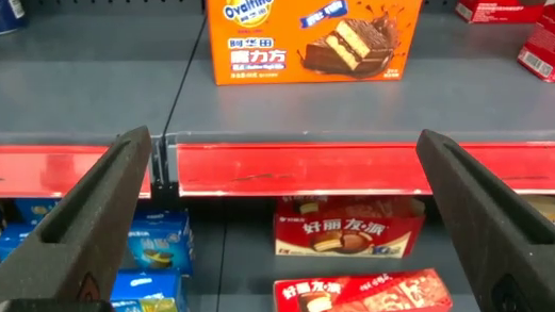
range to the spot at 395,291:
50.9 cm.
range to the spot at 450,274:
68.6 cm.
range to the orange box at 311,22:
30.4 cm.
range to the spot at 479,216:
9.3 cm.
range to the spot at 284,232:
66.8 cm.
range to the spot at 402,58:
34.6 cm.
